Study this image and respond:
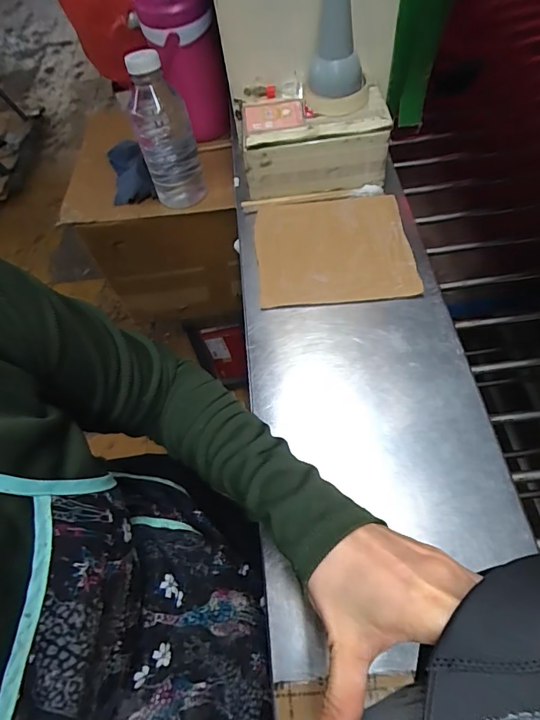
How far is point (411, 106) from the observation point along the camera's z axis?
0.724 meters

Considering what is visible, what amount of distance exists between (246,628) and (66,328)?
12.20 inches

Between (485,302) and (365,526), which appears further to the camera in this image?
(485,302)

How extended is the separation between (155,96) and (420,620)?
72.3 centimetres

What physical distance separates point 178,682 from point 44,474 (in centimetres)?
23.2

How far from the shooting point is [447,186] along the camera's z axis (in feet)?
2.264

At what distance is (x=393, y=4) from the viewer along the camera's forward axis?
750mm

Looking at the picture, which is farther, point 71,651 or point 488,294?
point 488,294

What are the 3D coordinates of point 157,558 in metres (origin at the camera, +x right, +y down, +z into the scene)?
(-0.101, 0.178, 0.394)

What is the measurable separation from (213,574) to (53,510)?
0.748 feet

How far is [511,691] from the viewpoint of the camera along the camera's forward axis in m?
0.175

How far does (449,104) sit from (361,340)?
1.827 ft

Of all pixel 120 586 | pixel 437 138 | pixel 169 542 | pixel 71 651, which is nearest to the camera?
pixel 71 651

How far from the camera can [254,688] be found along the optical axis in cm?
38.2

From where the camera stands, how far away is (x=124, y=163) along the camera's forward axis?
0.831 m

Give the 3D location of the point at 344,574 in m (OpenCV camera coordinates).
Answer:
(0.038, 0.110, 0.225)

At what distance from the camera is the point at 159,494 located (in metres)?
0.442

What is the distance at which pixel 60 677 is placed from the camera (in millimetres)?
218

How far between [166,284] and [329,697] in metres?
0.823

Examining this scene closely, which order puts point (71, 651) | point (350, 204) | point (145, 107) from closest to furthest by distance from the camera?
point (71, 651) < point (350, 204) < point (145, 107)

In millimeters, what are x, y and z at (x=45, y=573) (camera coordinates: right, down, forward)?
(-111, 106, 218)

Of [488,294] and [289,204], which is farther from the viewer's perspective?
[488,294]

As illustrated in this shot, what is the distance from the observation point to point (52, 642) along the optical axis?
0.708 ft
